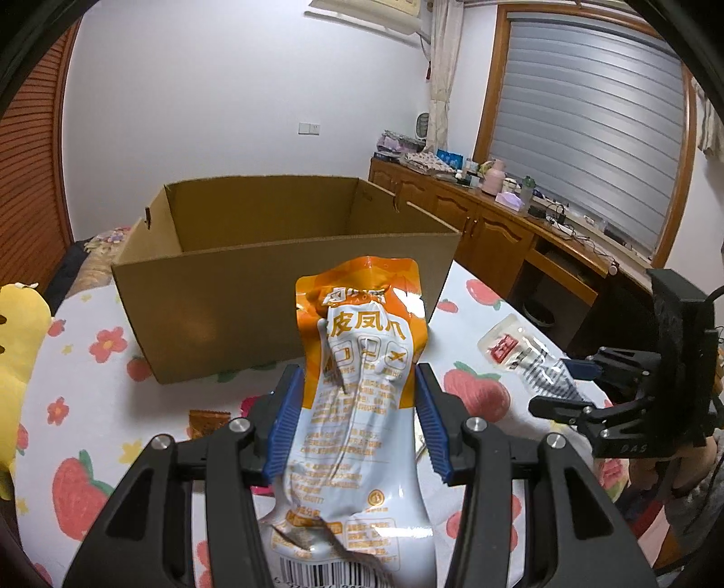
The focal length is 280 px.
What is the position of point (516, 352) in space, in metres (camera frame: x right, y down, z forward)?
(0.134, 0.045, 0.209)

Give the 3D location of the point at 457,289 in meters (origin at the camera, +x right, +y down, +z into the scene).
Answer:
(0.154, -0.018, 0.419)

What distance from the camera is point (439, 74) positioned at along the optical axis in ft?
5.07

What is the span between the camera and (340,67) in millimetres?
1537

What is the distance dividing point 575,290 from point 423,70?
2192 millimetres

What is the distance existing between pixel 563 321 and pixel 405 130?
2002mm

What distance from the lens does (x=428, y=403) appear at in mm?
92

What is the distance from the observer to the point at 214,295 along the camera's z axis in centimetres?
17.4

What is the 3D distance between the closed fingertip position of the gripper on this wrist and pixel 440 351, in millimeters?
190

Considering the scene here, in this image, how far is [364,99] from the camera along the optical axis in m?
1.79

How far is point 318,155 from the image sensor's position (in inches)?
76.66

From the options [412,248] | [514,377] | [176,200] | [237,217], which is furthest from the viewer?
[237,217]

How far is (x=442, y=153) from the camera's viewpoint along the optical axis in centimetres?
183.7

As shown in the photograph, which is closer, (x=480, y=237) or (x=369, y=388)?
(x=369, y=388)

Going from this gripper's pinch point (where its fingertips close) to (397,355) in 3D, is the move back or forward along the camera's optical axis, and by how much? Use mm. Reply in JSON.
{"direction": "back", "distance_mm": 21}

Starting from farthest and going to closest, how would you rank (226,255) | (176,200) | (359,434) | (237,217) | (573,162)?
(573,162)
(237,217)
(176,200)
(226,255)
(359,434)

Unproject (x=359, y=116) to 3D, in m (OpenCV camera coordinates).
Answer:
(-0.002, -1.469, 1.876)

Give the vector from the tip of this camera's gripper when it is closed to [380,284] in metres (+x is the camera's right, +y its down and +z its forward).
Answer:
(0.010, -0.042, 0.001)

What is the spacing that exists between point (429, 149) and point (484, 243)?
988 mm

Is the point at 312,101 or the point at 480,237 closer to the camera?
the point at 480,237

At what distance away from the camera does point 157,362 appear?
0.18 meters

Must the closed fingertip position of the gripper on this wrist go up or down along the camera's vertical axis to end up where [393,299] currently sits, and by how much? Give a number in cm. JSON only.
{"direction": "up", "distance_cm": 3.5}

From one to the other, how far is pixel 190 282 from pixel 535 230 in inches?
54.95

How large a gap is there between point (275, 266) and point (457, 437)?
0.16 metres

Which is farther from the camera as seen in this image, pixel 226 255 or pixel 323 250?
pixel 323 250

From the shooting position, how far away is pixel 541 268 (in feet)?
3.72

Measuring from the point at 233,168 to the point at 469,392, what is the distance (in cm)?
203.1
